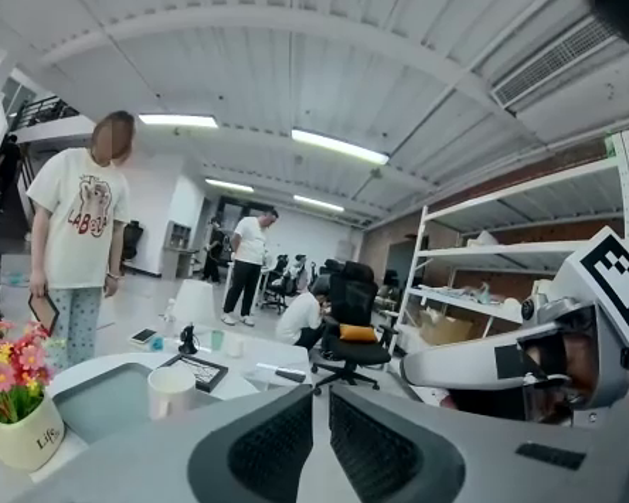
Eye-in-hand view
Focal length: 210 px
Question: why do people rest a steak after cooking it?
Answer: resting lets the juices settle so less runs out when you cut it.

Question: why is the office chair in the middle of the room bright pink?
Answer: it isn't pink, the office chair is black.

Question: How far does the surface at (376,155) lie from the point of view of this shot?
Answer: About 2.49 m

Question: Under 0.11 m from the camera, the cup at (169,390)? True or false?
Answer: False

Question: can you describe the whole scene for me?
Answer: a gripper points out over a white table holding a mug, a tray, a phone and a pot of colorful flowers. behind it, people are standing or crouching around a big room with office chairs and long ceiling lights. white shelves and part of a robotic arm are on the right.

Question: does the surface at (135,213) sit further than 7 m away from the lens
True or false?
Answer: False

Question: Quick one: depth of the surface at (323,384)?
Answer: About 1.61 m

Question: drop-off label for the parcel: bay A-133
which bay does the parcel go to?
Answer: bay A-133

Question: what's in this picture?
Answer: it's a wide-angle view of an indoor workspace with a white table in front, a few people, an office chair and metal shelves.

